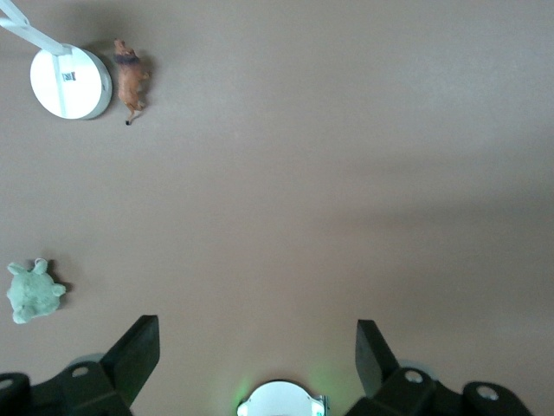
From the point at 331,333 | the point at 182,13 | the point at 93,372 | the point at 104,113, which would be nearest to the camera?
the point at 93,372

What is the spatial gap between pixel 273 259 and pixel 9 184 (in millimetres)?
520

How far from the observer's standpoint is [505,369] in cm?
70.0

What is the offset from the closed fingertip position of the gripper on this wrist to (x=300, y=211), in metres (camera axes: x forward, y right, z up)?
(0.464, 0.050, 0.062)

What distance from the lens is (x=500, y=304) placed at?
26.17 inches

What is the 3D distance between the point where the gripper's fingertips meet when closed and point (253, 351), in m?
0.59

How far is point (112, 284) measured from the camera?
0.68 m

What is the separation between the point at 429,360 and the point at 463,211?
324 millimetres

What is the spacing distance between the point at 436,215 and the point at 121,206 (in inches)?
23.38

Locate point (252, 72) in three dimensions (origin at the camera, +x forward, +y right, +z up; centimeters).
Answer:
(57.1, -4.7, 23.8)

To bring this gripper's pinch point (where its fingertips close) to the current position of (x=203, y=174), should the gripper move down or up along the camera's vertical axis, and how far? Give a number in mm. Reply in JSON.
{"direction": "up", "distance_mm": 130}

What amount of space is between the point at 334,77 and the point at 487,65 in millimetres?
258

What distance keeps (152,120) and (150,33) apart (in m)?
0.14

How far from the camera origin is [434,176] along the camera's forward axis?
606mm

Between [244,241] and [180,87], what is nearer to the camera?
[180,87]

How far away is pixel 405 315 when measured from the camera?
0.68m

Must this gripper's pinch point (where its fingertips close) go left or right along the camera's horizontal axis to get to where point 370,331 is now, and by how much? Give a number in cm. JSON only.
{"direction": "right", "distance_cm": 4.7}

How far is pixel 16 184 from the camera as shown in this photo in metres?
0.63

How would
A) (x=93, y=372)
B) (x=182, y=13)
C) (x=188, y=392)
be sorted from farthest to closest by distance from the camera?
(x=188, y=392) > (x=182, y=13) > (x=93, y=372)

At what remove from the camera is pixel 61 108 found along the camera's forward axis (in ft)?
1.83

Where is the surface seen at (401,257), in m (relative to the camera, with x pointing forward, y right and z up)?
(0.646, 0.234, -0.089)

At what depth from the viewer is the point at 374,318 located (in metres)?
0.68

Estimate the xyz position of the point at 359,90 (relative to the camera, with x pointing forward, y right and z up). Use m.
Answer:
(0.574, 0.137, 0.208)

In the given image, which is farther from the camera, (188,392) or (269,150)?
(188,392)

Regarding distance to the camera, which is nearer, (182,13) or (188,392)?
(182,13)

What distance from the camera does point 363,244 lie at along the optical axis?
2.102ft

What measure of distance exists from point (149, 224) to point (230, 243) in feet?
0.53
